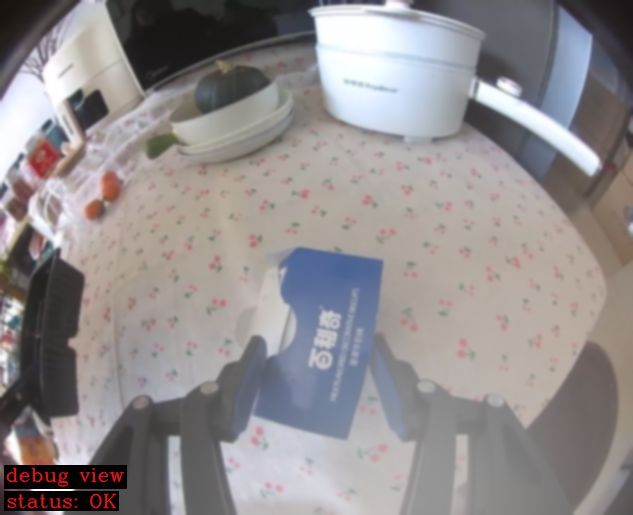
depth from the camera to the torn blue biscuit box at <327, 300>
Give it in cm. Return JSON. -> {"result_cm": 11.2}
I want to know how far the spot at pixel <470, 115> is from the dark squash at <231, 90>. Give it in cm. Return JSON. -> {"result_cm": 47.3}
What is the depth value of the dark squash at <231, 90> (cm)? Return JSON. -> {"result_cm": 21.1}
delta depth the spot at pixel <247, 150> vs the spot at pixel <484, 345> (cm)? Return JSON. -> {"result_cm": 11.4}
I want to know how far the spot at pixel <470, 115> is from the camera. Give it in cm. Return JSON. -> {"result_cm": 35.9}
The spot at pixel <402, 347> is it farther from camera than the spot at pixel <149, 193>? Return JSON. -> {"result": false}
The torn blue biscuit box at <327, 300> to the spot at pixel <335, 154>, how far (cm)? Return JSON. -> {"result_cm": 20.8}
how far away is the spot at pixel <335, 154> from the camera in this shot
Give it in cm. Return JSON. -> {"result_cm": 25.3}
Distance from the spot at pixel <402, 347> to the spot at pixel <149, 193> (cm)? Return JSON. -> {"result_cm": 36.5}
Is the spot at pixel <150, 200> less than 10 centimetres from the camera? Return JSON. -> {"result": false}
